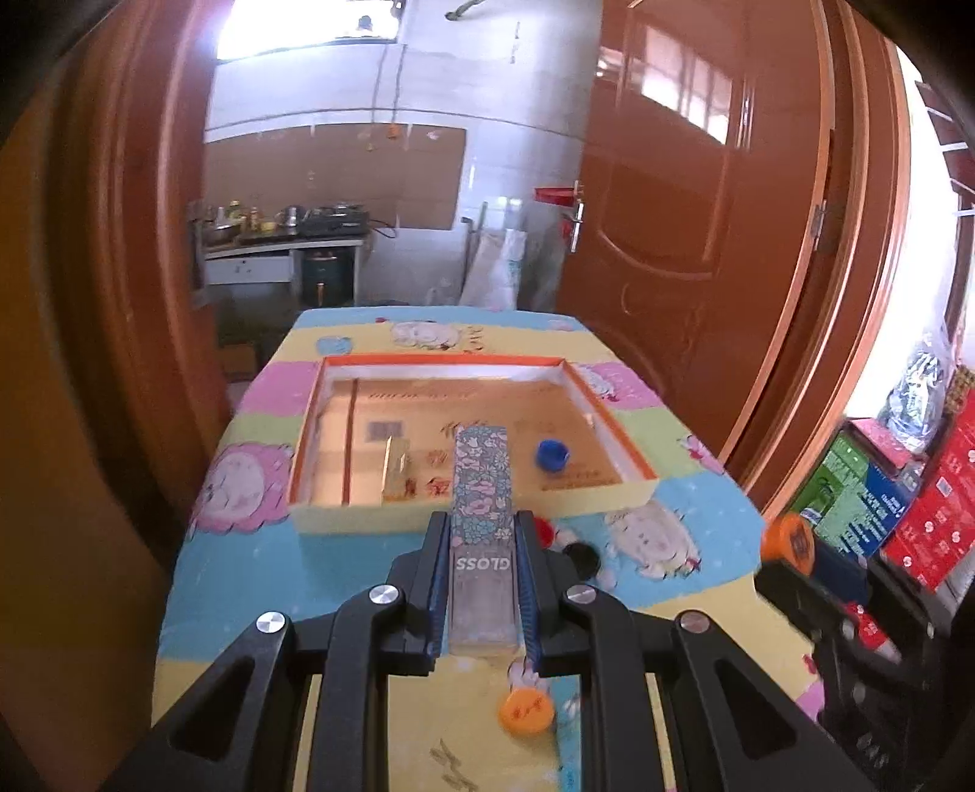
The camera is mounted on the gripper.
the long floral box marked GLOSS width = 19 millimetres
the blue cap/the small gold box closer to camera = the small gold box
